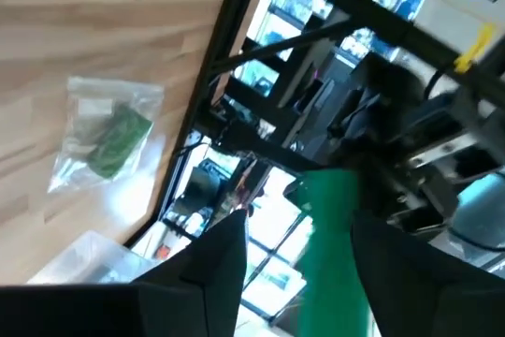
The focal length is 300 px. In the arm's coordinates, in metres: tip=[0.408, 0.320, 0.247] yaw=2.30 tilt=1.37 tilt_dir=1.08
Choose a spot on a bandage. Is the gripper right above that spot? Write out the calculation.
Bandage: at (332, 244)
Going straight down, the gripper lands: left of the picture
Gap right in the picture ~ -0.007 m, ignoring height (the point only appears right of the landing spot because of the viewpoint)
Gap up in the picture ~ -0.070 m
Picture right, in the arm's axes = (cos(yaw), sin(yaw)) = (cos(2.30), sin(2.30)) = (-0.666, 0.746)
Picture up, in the arm's axes = (-sin(yaw), cos(yaw)) = (-0.746, -0.666)
Move = gap right * picture right + gap up * picture up = -0.007 * (-0.666, 0.746) + (-0.070) * (-0.746, -0.666) = (0.057, 0.041) m
Target = tip + move = (0.408, 0.320) + (0.057, 0.041) = (0.465, 0.361) m
Length of the move = sqrt(0.057**2 + 0.041**2) = 0.070 m
Lined up (within 0.02 m)? 0.070 >= 0.02, so no
